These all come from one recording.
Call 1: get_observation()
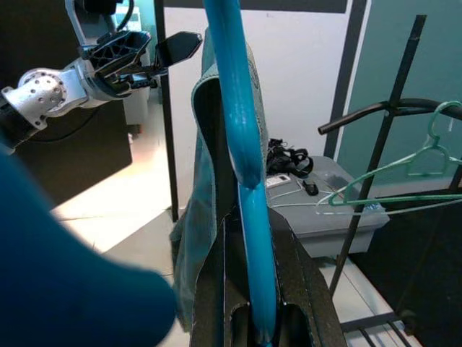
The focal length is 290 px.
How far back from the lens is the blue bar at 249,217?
Approx. 6.6 centimeters.
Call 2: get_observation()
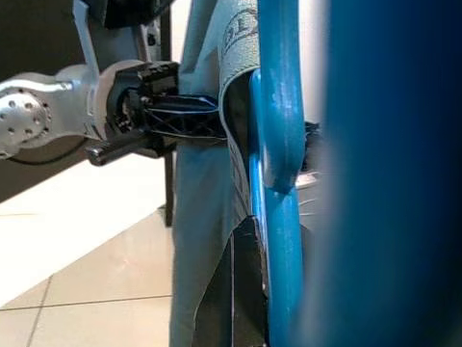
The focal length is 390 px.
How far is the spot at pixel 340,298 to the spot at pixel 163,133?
Approx. 16.4 centimeters.
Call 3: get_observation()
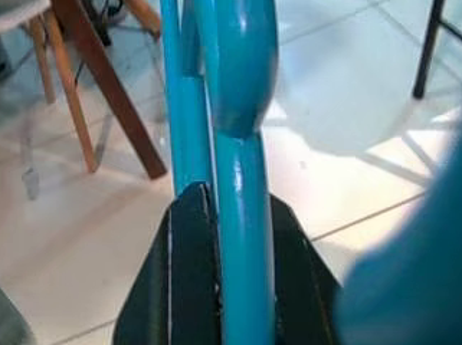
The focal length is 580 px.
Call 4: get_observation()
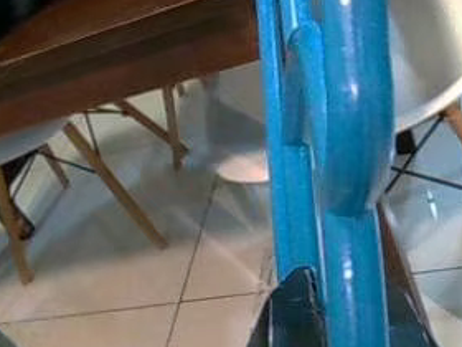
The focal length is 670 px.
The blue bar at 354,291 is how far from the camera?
Approx. 6.5 centimeters.
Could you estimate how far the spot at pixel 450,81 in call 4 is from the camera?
Approx. 89.5 centimeters.
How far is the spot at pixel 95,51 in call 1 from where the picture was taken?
Approx. 32.9 centimeters.
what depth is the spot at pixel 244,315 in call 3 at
Approx. 6.9 centimeters.
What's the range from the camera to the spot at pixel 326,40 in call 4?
Approx. 6.0 centimeters.
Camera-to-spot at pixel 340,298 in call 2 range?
Approx. 7.8 centimeters.
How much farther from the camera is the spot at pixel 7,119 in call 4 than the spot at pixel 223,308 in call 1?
60.2 centimeters.
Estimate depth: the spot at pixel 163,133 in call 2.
Approx. 22.3 centimeters.
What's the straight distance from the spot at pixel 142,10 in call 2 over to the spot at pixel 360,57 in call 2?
Approx. 22.9 centimeters.
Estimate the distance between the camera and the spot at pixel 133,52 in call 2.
Approx. 27.9 centimeters.
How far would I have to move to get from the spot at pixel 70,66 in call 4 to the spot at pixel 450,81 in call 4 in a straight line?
Approx. 52.9 centimeters.
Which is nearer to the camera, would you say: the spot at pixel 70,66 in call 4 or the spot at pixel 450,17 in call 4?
The spot at pixel 70,66 in call 4.
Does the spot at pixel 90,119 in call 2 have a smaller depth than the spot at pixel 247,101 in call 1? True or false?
False.
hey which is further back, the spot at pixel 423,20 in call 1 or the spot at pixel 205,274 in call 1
The spot at pixel 423,20 in call 1.
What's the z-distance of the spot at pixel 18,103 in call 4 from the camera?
Approx. 64.8 centimeters.
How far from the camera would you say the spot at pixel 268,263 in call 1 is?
Approx. 6.6 centimeters.
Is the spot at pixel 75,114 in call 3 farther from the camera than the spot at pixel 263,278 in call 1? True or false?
True.
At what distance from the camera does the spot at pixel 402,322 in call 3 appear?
Approx. 6.9 centimeters.
